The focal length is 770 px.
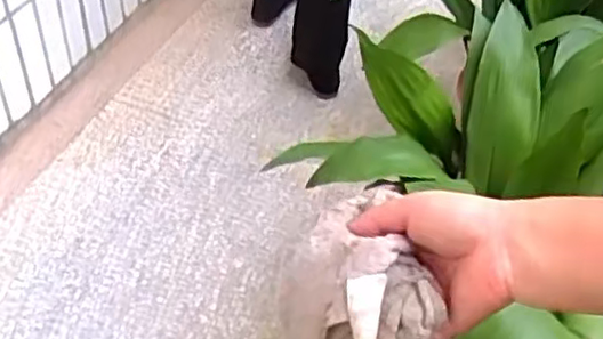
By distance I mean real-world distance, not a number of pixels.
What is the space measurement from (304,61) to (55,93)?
1.923 ft

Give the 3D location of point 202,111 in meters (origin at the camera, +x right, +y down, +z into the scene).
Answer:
(-0.230, -0.143, 1.894)

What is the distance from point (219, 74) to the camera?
199.2cm

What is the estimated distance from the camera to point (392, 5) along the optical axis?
2188mm

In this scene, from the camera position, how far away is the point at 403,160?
1.140 m

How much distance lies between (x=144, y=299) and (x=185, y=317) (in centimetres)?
8.9

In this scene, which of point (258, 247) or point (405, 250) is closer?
point (405, 250)

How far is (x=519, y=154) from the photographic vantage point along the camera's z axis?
117.0 cm

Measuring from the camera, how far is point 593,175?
113.2 cm

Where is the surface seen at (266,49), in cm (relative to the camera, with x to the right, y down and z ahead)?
(-9.0, -32.1, 206.8)

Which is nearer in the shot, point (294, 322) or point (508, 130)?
point (294, 322)

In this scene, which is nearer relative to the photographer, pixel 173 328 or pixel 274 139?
pixel 173 328

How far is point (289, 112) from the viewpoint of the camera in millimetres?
1890

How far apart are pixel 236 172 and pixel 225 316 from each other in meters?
0.355

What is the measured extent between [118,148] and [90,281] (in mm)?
363

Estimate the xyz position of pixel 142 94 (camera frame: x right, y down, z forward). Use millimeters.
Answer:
(-380, -188, 1944)

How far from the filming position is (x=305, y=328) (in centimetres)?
47.1

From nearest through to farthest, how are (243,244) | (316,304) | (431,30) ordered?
(316,304), (431,30), (243,244)

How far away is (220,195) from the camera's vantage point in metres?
1.698

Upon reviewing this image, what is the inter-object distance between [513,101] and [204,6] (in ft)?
4.401

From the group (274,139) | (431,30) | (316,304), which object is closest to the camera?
(316,304)

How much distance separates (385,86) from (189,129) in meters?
0.854

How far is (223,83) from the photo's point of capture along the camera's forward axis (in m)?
1.967
